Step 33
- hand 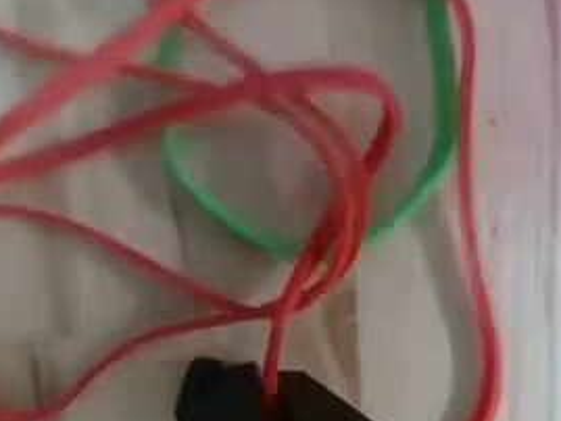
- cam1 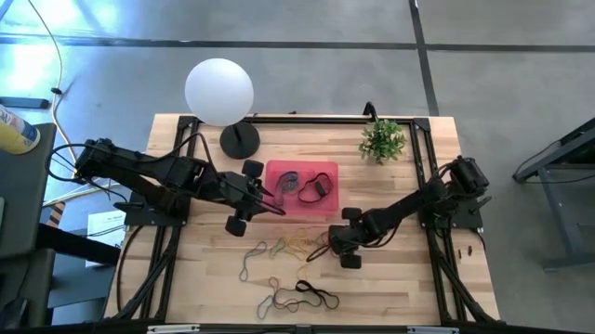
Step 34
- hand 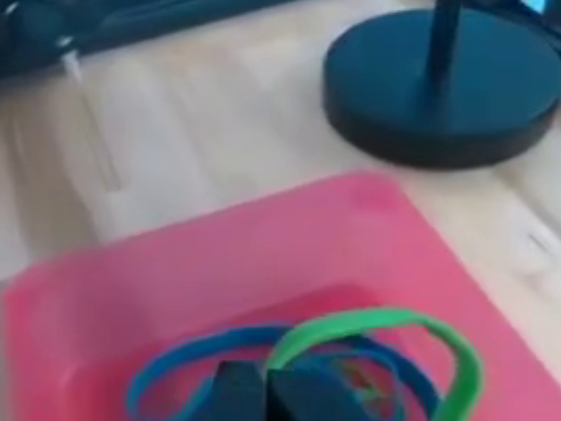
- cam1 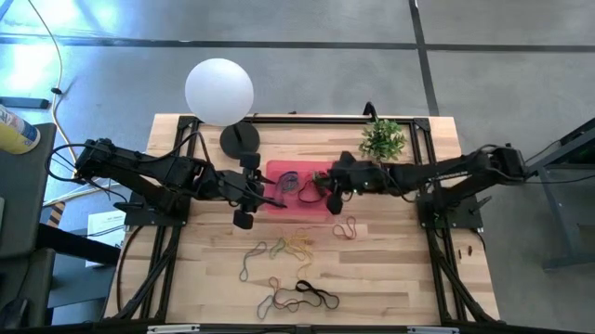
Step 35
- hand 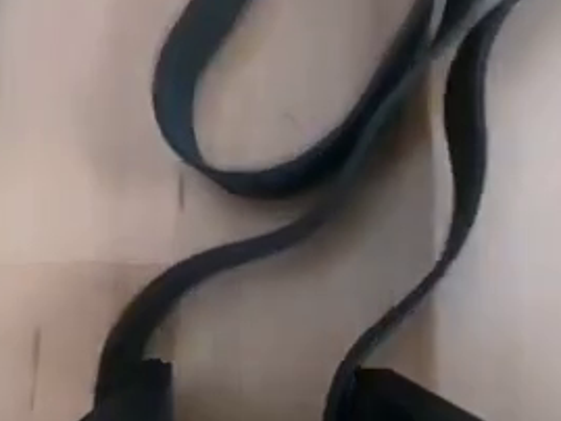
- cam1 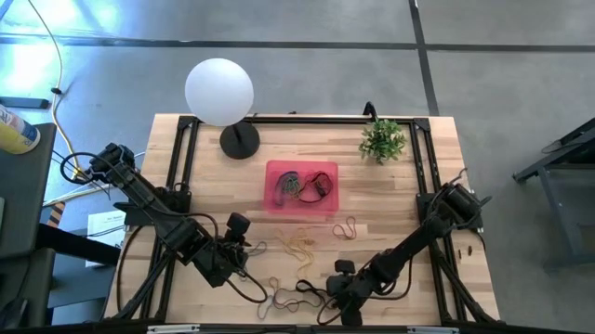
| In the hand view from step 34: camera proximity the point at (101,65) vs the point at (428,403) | the point at (428,403) |
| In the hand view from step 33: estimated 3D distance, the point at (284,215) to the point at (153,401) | 4 centimetres |
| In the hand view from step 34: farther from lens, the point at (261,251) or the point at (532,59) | the point at (532,59) |
